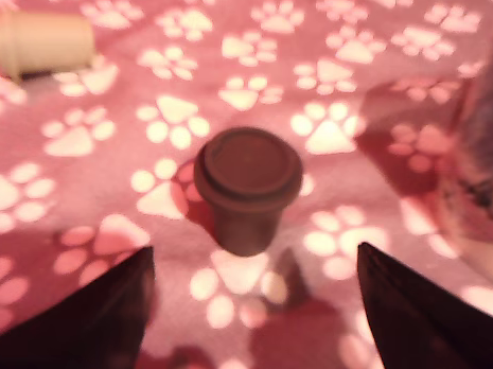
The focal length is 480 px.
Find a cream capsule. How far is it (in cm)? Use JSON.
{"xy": [43, 42], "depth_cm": 22.5}
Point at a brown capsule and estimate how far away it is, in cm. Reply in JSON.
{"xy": [247, 188], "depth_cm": 14.5}
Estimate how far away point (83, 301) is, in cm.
9.6
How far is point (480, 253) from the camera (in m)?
0.171
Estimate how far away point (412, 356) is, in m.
0.093
